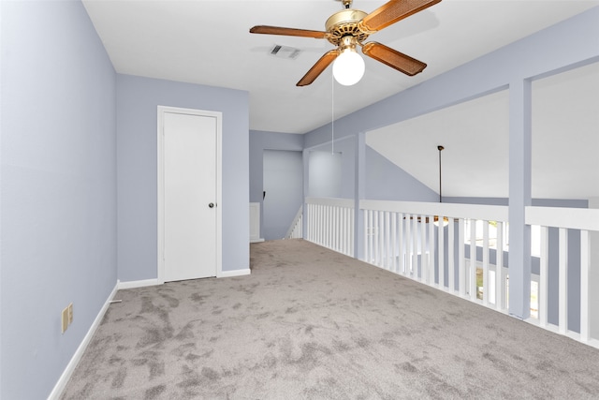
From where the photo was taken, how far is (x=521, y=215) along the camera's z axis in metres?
2.57

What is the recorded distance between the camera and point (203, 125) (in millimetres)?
3686

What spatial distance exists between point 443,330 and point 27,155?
2.73m

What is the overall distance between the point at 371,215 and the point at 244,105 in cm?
235

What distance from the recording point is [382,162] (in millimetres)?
7203

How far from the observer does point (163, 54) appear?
2881mm

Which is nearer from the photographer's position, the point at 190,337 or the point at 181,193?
the point at 190,337

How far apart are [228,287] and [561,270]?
3.00m

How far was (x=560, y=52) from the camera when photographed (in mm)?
2330

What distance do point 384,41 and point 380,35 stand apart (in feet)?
0.42

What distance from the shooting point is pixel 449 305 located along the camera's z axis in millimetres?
2836

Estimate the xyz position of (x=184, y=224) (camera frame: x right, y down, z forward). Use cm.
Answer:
(-135, 29, 363)

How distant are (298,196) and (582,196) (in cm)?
558

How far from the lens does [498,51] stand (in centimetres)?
274

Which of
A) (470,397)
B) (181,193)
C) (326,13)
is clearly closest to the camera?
(470,397)

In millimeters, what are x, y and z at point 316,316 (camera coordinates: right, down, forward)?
(144, 968, 2572)

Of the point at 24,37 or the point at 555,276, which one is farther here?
the point at 555,276

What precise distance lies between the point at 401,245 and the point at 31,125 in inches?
148

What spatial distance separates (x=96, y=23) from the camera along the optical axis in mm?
2348

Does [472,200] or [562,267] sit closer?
[562,267]

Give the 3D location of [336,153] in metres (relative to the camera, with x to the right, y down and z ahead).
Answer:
(0.95, -1.21, 7.96)

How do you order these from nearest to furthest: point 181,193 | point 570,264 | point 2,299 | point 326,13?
point 2,299, point 326,13, point 181,193, point 570,264

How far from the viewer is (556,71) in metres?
2.39
